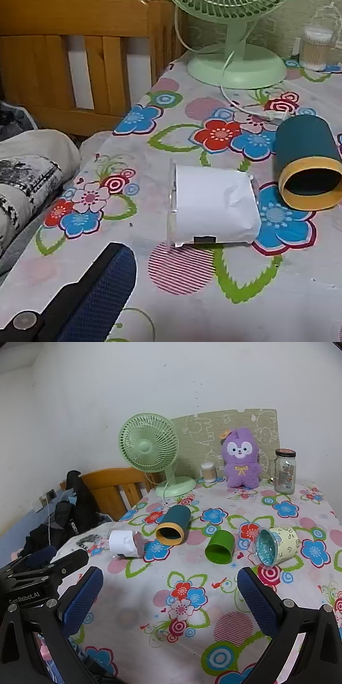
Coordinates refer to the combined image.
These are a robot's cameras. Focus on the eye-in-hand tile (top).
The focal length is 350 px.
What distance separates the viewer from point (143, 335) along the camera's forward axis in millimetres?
246

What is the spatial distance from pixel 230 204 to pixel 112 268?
177 millimetres

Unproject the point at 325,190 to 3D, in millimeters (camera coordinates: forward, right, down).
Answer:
(331, 155, 21)

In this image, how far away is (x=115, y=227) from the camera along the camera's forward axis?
33.4 centimetres

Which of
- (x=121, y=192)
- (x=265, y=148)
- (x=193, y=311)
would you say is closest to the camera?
(x=193, y=311)

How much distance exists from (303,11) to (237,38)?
16.2cm

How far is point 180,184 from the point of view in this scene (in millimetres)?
271

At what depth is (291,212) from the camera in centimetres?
33.0

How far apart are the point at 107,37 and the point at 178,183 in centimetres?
55.3

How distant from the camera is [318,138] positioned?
33.2cm

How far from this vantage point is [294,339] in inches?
9.00

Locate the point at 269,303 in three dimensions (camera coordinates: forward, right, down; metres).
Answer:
(0.257, 0.072, 0.105)

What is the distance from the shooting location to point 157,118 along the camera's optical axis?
0.48 meters

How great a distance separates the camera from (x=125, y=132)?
0.46 m

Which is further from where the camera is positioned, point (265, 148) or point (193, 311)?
point (265, 148)

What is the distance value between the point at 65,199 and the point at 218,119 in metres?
0.23
